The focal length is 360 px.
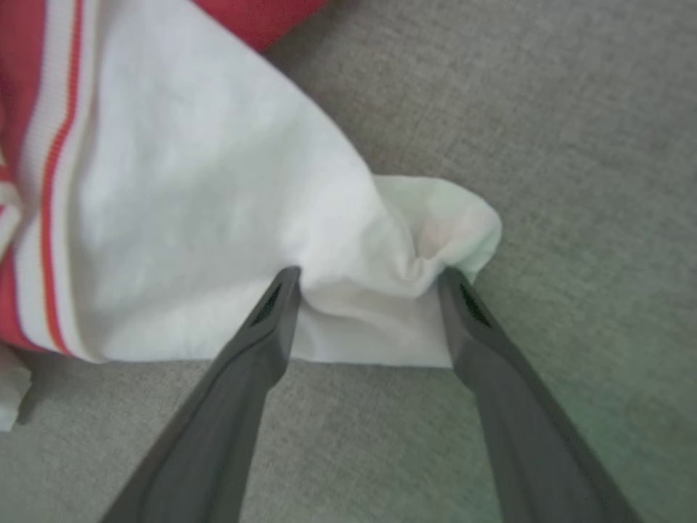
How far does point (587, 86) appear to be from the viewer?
77 millimetres

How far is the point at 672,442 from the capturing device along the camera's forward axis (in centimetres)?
7.7

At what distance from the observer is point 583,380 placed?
82 millimetres

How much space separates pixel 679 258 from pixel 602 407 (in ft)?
0.13

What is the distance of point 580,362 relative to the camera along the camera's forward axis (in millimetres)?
81

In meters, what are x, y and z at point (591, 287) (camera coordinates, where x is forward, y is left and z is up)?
(0.080, -0.057, -0.006)

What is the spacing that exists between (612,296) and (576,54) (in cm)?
5.6

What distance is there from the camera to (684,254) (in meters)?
0.07

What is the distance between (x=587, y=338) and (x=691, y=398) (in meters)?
0.03

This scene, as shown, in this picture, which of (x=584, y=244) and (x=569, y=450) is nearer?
(x=569, y=450)

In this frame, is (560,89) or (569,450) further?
(560,89)

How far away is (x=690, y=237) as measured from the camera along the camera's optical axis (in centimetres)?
7.4

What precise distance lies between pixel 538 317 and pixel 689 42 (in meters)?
0.07

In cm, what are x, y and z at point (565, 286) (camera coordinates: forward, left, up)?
(8.2, -5.2, -0.6)

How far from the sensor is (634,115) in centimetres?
7.5

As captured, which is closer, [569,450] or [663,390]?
[569,450]

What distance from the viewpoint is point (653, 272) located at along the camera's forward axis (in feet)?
0.25

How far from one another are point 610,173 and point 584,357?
4.3cm

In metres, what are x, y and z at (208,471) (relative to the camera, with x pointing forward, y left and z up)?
(0.059, 0.023, -0.035)

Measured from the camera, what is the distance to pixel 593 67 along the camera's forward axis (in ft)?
0.25
